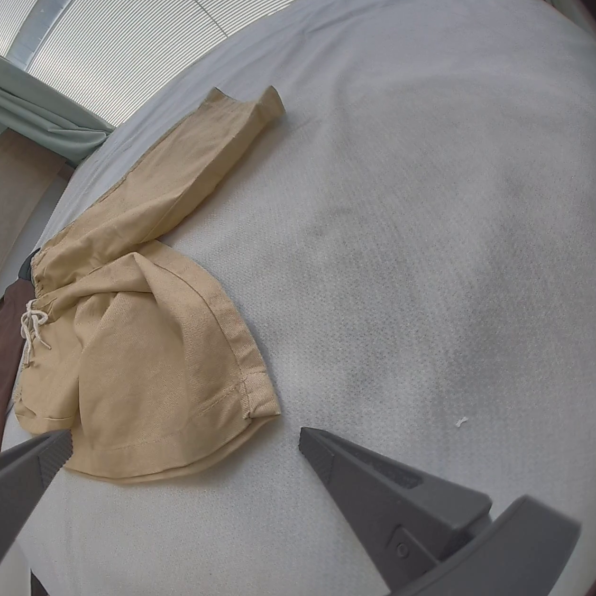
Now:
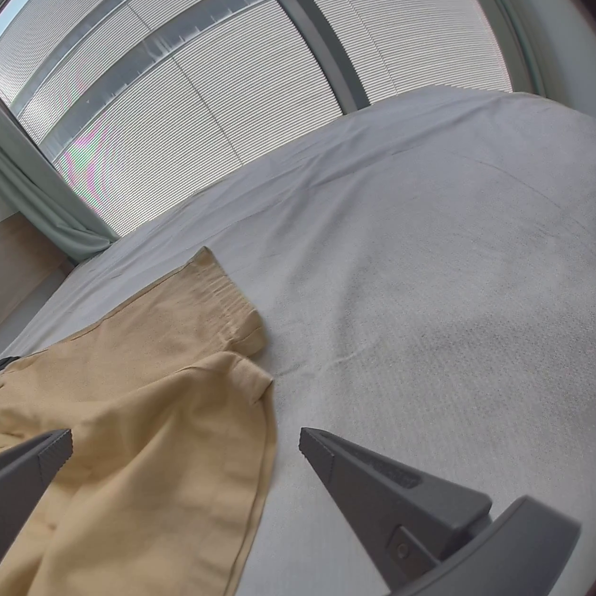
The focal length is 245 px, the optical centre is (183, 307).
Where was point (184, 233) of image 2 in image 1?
[188, 94]
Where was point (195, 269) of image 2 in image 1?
[209, 106]
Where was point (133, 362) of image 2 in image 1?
[171, 175]
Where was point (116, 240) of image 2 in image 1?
[112, 130]
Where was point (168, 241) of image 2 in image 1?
[172, 105]
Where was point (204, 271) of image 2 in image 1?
[218, 104]
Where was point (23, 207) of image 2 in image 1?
[10, 122]
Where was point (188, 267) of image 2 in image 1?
[202, 106]
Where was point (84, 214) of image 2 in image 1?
[74, 111]
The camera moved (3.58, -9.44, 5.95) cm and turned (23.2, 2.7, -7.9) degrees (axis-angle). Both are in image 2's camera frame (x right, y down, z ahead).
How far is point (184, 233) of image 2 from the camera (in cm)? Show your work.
Same point in image 1: (188, 94)
Lens distortion: too large to triangulate
Depth by eye ≈ 53.7 cm
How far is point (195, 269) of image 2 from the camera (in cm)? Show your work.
Same point in image 1: (209, 106)
Lens distortion: too large to triangulate
Depth by eye ≈ 32.6 cm
